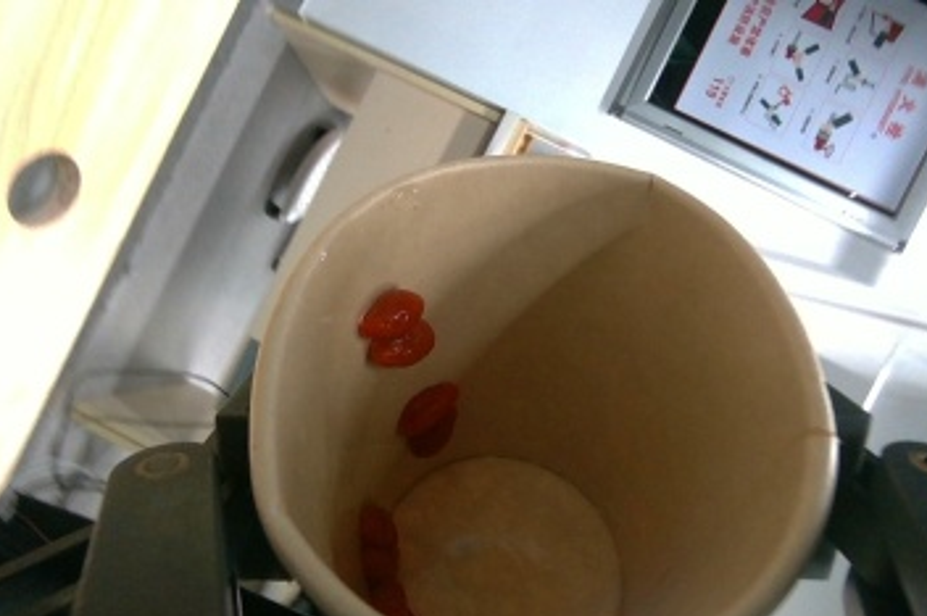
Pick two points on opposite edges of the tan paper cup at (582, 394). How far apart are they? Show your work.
True span ≈ 7.2 cm
Edge pixels: (254, 394), (825, 394)
Apparent span = 825 - 254 = 571 px
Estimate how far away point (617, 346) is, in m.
0.122
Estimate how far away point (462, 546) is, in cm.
13.6
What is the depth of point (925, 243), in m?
1.380
